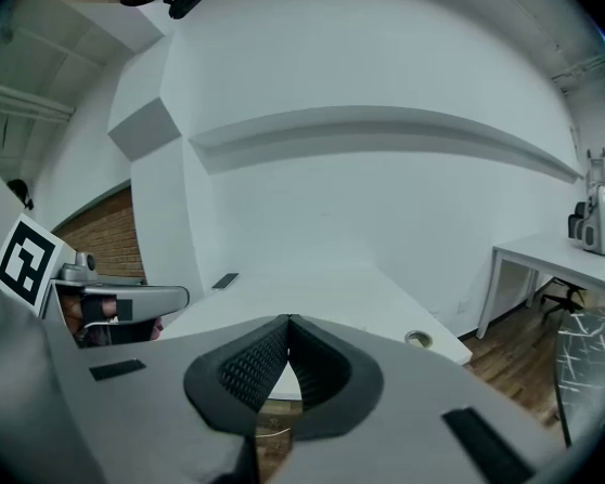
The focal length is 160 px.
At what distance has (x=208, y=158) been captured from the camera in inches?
28.15

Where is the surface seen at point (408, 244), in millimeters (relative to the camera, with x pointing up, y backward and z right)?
(-17, -776, 546)

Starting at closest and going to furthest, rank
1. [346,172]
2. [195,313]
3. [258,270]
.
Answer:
[195,313] < [346,172] < [258,270]

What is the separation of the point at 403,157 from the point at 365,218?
14.80 inches

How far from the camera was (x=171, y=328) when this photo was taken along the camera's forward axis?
1.319ft

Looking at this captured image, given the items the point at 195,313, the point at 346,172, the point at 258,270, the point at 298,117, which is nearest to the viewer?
the point at 195,313

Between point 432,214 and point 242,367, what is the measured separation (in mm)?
1006

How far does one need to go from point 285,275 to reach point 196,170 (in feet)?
2.210

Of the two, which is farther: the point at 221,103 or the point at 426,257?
the point at 426,257

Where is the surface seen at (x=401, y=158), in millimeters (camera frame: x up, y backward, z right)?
(410, -701, 505)

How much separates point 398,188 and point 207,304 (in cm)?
99.6

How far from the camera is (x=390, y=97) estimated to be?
1.664 ft

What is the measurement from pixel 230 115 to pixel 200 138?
0.603 ft

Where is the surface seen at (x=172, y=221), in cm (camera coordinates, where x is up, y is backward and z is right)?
(8.5, -60.6, -57.7)

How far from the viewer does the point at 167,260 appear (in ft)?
2.114

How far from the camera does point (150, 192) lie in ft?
1.913

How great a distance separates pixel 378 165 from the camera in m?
0.713

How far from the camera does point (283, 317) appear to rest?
104mm

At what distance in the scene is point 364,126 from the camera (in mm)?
676

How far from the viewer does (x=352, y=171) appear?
0.724 metres

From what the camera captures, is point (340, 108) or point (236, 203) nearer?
point (340, 108)

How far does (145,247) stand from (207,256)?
36.0 centimetres

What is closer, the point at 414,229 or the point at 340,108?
the point at 340,108
